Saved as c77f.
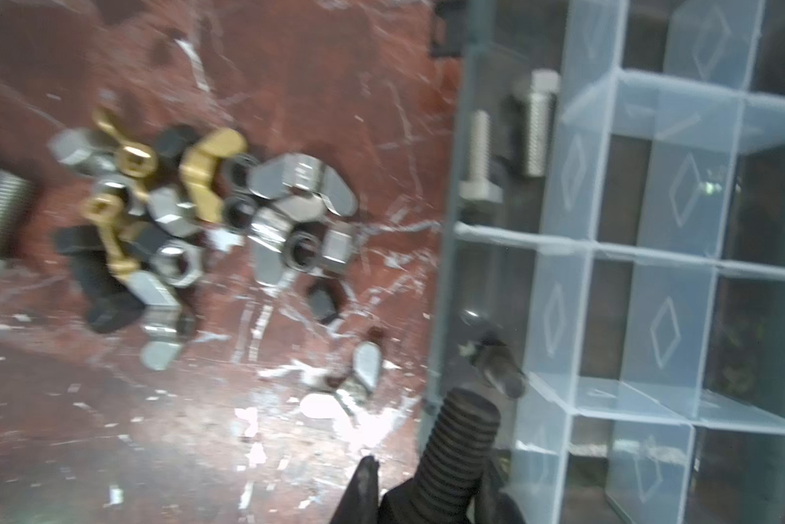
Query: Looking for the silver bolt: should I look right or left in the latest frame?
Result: right
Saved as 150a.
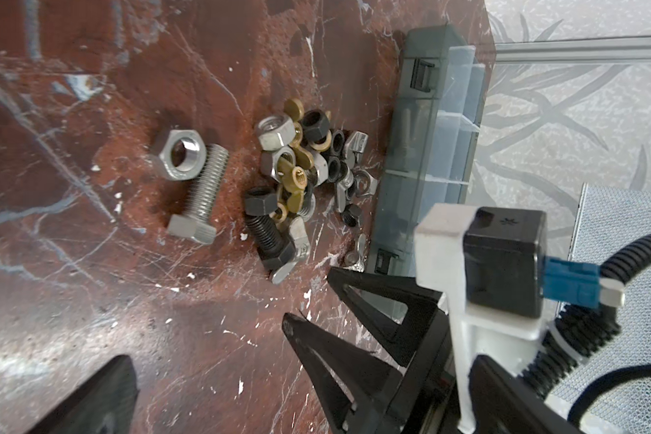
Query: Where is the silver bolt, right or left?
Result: left
